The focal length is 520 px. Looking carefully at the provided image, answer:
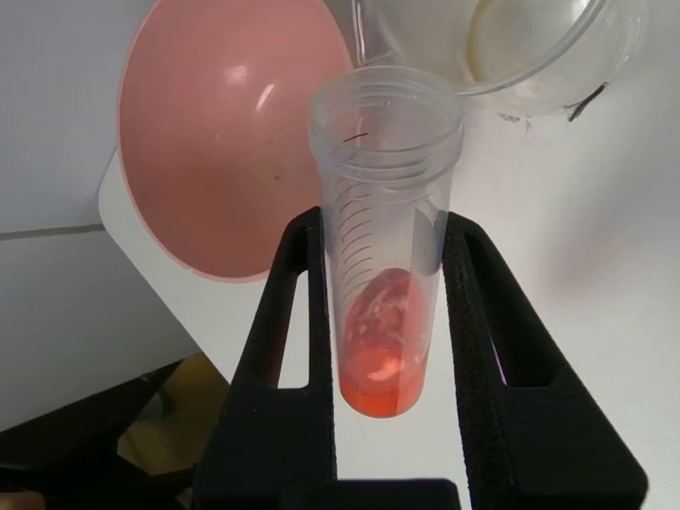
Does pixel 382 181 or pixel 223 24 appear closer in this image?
pixel 382 181

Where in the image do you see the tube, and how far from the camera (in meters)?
(383,267), 0.117 meters

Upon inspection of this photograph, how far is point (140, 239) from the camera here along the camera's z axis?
1.311ft

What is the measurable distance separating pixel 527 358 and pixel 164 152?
260 millimetres

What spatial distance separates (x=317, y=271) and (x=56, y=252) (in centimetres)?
39.6

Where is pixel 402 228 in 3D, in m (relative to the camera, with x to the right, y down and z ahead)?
(0.013, -0.006, 0.110)

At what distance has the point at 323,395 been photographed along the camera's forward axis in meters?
0.080

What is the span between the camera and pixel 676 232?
0.734 feet

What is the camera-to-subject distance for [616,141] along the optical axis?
23.1 centimetres

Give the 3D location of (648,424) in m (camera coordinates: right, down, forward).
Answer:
(0.143, 0.079, 0.240)

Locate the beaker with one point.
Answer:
(557, 56)

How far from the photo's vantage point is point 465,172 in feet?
0.881

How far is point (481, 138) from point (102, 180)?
29.9 centimetres

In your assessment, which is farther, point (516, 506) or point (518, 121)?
point (518, 121)

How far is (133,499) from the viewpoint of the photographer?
88.4 cm

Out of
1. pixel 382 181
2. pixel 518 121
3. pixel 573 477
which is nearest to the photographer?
pixel 573 477

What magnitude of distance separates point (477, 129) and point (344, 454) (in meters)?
0.215

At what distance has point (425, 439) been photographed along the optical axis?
0.990ft

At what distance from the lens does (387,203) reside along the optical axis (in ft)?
0.348
